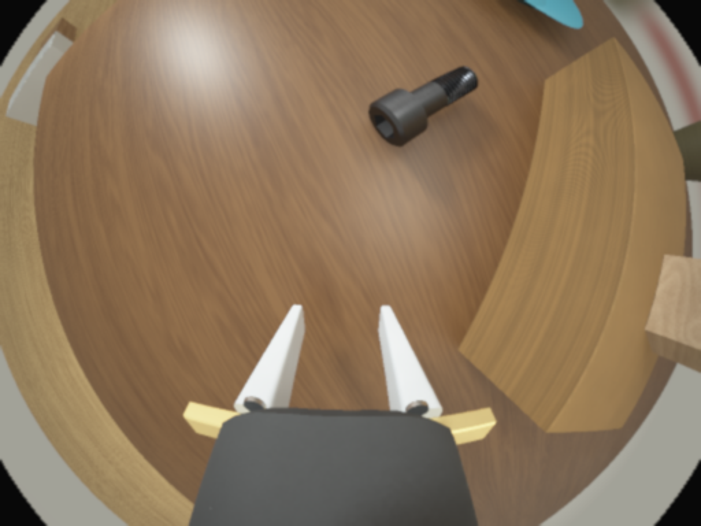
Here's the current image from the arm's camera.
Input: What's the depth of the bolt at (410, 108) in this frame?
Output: The depth is 0.088 metres.
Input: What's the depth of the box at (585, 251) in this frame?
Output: The depth is 0.067 metres.
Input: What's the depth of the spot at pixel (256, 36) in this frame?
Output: The depth is 0.100 metres.
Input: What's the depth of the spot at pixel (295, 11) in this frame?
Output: The depth is 0.099 metres.
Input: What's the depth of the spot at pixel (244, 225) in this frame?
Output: The depth is 0.113 metres.
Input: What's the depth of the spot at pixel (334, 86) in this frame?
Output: The depth is 0.108 metres.
